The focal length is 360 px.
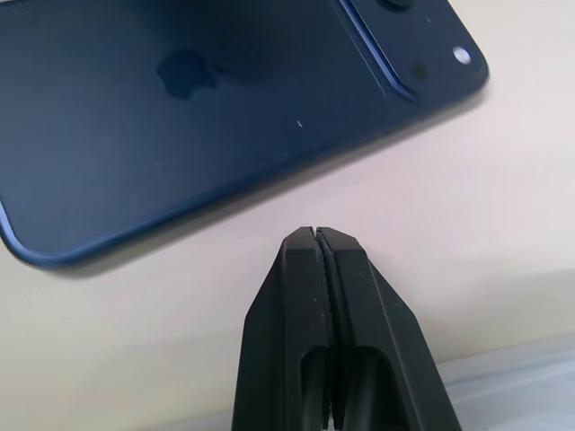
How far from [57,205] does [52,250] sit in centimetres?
1.3

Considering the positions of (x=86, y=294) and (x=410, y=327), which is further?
(x=86, y=294)

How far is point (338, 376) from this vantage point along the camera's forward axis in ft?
0.20

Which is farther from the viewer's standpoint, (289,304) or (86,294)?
(86,294)

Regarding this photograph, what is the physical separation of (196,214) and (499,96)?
0.12 meters

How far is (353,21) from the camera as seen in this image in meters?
0.12

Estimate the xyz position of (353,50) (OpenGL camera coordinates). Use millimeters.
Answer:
(24, 57, -122)

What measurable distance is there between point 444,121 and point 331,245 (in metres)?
0.08

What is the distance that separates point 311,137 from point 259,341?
7.1 cm

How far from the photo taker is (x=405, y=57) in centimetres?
12.3

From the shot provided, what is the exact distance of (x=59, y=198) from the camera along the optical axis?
94mm

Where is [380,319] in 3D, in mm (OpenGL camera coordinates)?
(17, -18, -61)

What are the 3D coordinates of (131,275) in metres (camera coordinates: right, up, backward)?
(-0.040, -0.016, -0.092)

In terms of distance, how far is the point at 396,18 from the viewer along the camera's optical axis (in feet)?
0.41

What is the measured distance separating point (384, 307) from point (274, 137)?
2.52 inches

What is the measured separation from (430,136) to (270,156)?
0.06 meters

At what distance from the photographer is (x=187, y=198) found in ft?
0.33

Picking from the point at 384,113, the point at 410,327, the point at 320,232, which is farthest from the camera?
the point at 384,113

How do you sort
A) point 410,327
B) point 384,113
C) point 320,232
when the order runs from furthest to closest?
point 384,113
point 320,232
point 410,327

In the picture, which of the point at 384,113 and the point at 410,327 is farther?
the point at 384,113

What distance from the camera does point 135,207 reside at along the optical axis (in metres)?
0.10

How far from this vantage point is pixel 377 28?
0.12 meters

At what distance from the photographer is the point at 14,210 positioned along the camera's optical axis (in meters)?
0.09
